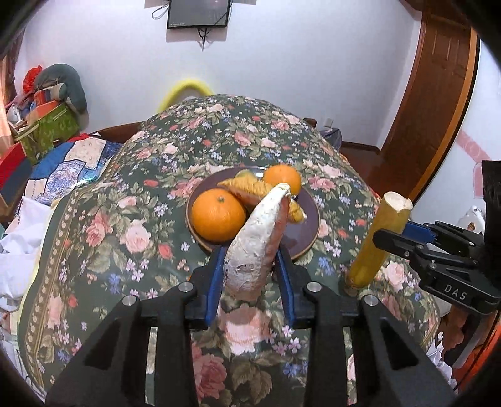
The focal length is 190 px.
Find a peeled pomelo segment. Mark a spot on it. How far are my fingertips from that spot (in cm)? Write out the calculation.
Where the fingertips would meet: at (250, 252), depth ≈ 13.1 cm
Peeled pomelo segment: at (251, 253), depth ≈ 9.7 cm
Forward = object depth − fingertip depth = 9.7 − 13.1 = -3.4 cm
Right of the fingertips ≈ 0.0 cm
Down from the fingertips ≈ -0.8 cm
Straight-line distance = √(forward² + right² + down²) = √((-3.4)² + 0.0² + (-0.8)²) = 3.5 cm
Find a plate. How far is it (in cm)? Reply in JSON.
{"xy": [300, 236], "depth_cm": 25.7}
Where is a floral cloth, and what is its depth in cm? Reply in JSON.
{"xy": [119, 238], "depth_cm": 20.1}
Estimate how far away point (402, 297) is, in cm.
21.1
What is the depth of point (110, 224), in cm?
21.0
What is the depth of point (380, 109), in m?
1.589
